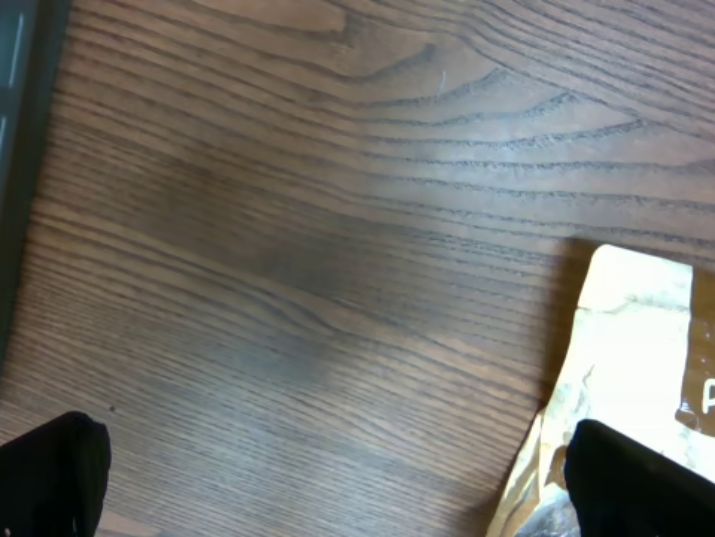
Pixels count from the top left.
<question>Guess how far the spot at pixel (484, 236) is from the lens. I need it in millimeters.</question>
<answer>~227 mm.</answer>
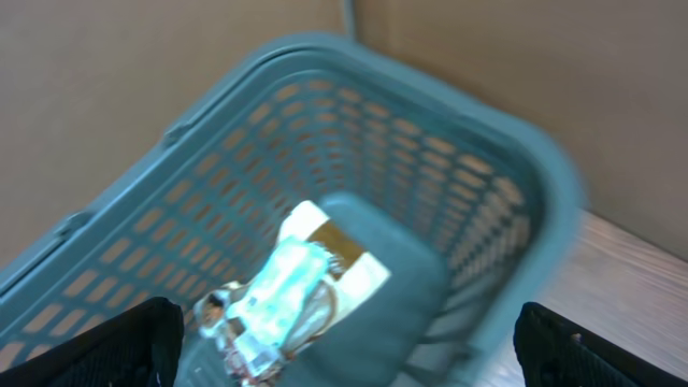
<question>Guess how far the spot at pixel (315, 317) is from the lens. I need it in millimeters.</question>
<answer>~425 mm.</answer>
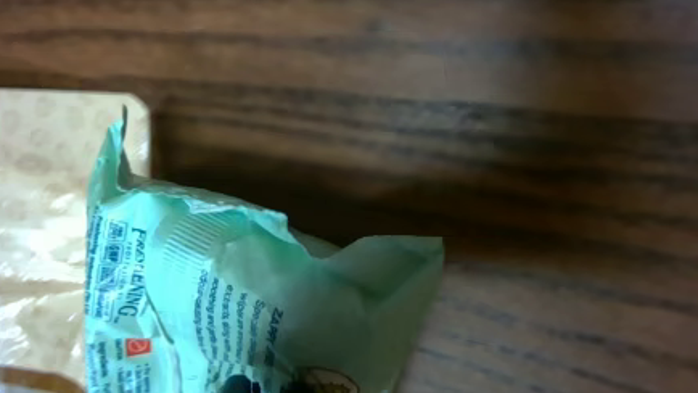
<question>Guess how far the spot at pixel (396, 190) is from the lens. I need it in millimeters.</question>
<answer>~109 mm.</answer>
